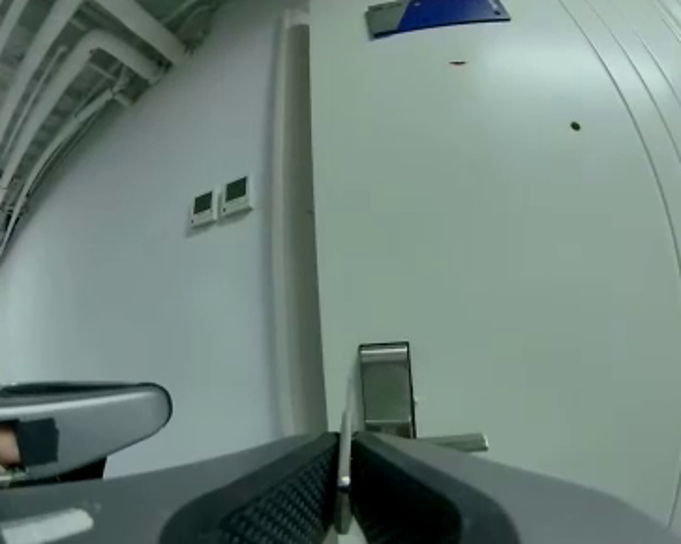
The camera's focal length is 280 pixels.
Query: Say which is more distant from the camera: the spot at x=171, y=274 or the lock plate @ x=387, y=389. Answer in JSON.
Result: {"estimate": "spot at x=171, y=274"}
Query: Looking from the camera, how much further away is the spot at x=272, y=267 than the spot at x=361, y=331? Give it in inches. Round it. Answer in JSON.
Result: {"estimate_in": 6}
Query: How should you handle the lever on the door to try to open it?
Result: Turn the lever gently and don't force it if it resists.
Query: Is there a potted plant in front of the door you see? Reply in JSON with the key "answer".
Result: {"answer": "no"}
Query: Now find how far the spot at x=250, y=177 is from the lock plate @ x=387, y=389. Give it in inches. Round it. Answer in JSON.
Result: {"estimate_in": 20}
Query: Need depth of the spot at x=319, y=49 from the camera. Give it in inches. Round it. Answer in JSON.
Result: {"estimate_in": 20}
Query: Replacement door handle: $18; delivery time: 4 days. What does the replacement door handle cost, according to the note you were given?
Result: $18
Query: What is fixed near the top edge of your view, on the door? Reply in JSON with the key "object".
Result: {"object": "blue sign"}
